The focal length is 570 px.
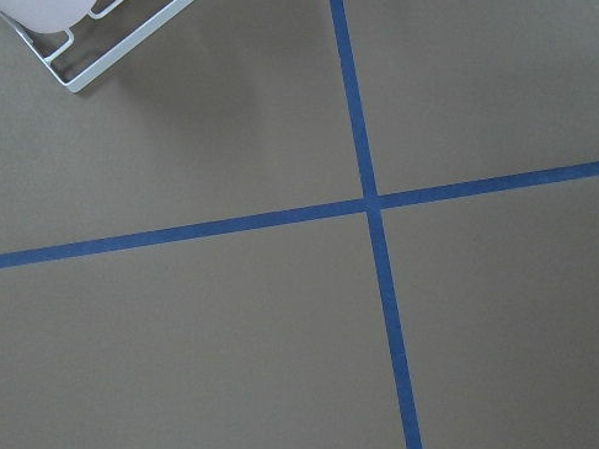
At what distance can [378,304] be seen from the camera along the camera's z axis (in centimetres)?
38.6

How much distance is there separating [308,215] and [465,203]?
0.109 meters

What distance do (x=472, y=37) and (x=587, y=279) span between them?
7.40 inches

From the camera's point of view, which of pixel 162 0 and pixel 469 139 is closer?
pixel 469 139

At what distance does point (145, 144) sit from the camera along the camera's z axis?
0.419 meters

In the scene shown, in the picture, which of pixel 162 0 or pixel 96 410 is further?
pixel 162 0

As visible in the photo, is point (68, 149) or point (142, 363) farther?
point (68, 149)

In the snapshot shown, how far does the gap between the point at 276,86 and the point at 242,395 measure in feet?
0.715

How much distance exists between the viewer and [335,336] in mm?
386

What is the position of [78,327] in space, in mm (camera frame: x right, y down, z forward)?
(-153, 71, 401)

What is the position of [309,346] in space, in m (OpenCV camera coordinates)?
(0.007, 0.082, 0.386)

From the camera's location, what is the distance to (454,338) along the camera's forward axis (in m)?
0.379

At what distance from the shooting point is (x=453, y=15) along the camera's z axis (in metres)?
0.415

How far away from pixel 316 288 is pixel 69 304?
6.80 inches

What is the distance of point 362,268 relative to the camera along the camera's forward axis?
0.391 meters

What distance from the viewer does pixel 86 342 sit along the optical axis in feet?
1.308

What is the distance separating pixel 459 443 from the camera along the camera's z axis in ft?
1.209

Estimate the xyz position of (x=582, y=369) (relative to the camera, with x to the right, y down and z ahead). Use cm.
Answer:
(18.3, 9.4, 36.9)

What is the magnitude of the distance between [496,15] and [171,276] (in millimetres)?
300

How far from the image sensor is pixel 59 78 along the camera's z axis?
16.36 inches

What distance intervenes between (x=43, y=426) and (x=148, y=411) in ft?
0.236
